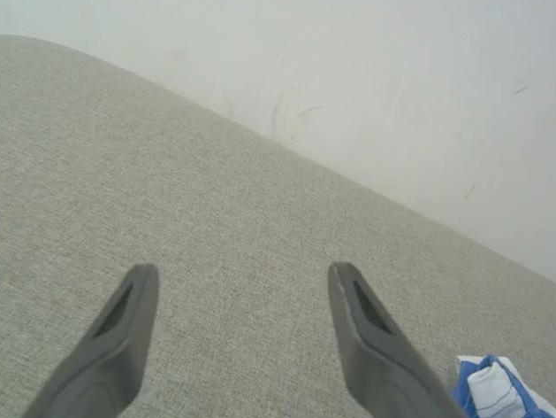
what depth is the spot at pixel (x=323, y=76) at
1. 29.8 cm 2. 17.1 cm 3. 90.8 cm 4. 52.0 cm
4. 52.0 cm
Estimate depth: the spot at pixel (x=124, y=131).
1. 8.8 cm 2. 17.0 cm 3. 32.7 cm
3. 32.7 cm
How far away does the spot at pixel (x=355, y=310) sit from the point where this was shot?
1. 8.8 cm 2. 17.3 cm 3. 4.4 cm
1. 8.8 cm
How do the spot at pixel (x=309, y=324) and the spot at pixel (x=234, y=218) compare, which is closer to the camera?
1. the spot at pixel (x=234, y=218) 2. the spot at pixel (x=309, y=324)
2. the spot at pixel (x=309, y=324)
What distance is the spot at pixel (x=419, y=410) from the camera at?
1. 6.7 cm 2. 3.8 cm 3. 1.2 cm 4. 2.2 cm
1. 6.7 cm
From this vantage point, how far off is the spot at pixel (x=200, y=273)?
1. 11.8 cm 2. 23.5 cm 3. 3.0 cm 4. 5.9 cm
2. 23.5 cm
How far do you reckon the spot at pixel (x=309, y=324) is from the spot at pixel (x=234, y=218)?
1. 33.7 cm 2. 17.3 cm 3. 8.8 cm
3. 8.8 cm
